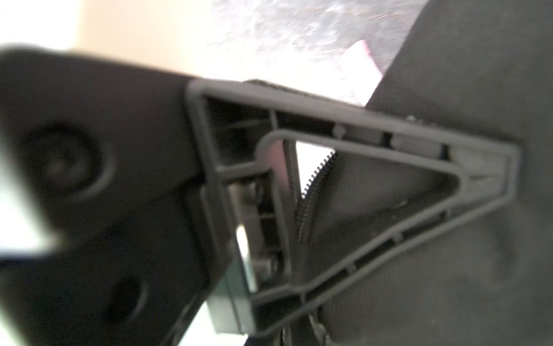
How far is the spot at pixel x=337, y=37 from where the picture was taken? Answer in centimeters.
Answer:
Approximately 21.1 centimeters
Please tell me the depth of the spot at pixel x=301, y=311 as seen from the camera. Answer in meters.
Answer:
Approximately 0.060 meters
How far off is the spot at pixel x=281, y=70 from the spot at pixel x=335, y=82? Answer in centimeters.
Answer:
Approximately 7.8 centimeters
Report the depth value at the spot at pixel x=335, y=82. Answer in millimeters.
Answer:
Approximately 217 millimeters
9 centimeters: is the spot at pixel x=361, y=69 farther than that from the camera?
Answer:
Yep
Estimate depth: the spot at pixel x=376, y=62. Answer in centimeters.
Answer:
Approximately 19.2 centimeters
